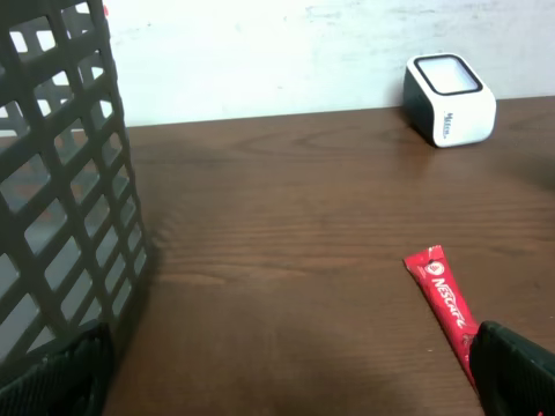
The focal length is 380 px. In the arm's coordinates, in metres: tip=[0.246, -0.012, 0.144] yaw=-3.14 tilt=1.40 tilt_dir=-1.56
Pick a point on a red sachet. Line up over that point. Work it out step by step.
Red sachet: pixel (427, 265)
Going straight down, the gripper lands: below the image
Error right in the image ≈ 0.110 m
Error up in the image ≈ 0.169 m
Image right, in the arm's axes = (cos(yaw), sin(yaw)) = (cos(-3.14), sin(-3.14)) = (-1.000, -0.002)
Image up, in the arm's axes = (-sin(yaw), cos(yaw)) = (0.002, -1.000)
Move = error right × image right + error up × image up = 0.110 × (-1.000, -0.002) + 0.169 × (0.002, -1.000) = (-0.110, -0.169) m
New position = tip + move = (0.246, -0.012) + (-0.110, -0.169) = (0.136, -0.181) m
Distance to move = √((-0.110)² + (-0.169)²) = 0.202 m
Lined up before moving (within 0.02 m)? 0.202 ≥ 0.02, so no
